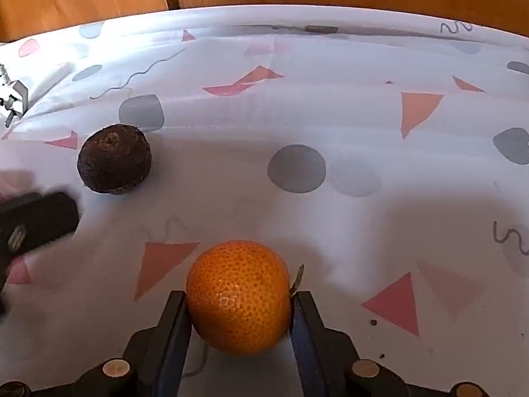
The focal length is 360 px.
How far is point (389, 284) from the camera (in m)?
0.138
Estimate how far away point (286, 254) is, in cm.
15.3
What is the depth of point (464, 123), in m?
0.173
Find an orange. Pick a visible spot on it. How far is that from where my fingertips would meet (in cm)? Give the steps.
Where the fingertips would meet: pixel (242, 303), depth ≈ 12.9 cm
Orange: pixel (238, 297), depth ≈ 10.4 cm
Ahead = object depth - fingertip depth = 10.4 - 12.9 = -2.5 cm
Right of the fingertips ≈ -0.1 cm
Down from the fingertips ≈ -0.9 cm
Total distance = √(ahead² + right² + down²) = √((-2.5)² + (-0.1)² + (-0.9)²) = 2.7 cm
